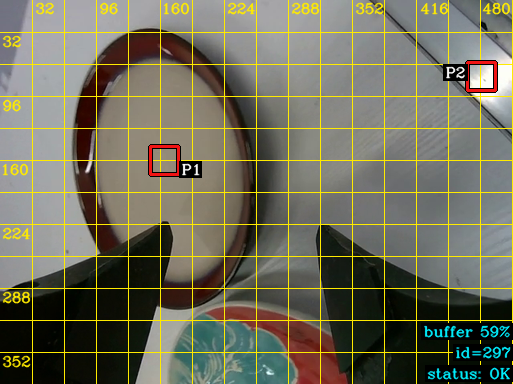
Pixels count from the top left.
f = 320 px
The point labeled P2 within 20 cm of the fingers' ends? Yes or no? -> Yes.
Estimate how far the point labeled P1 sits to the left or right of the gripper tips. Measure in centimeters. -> Left: 6.7 cm.
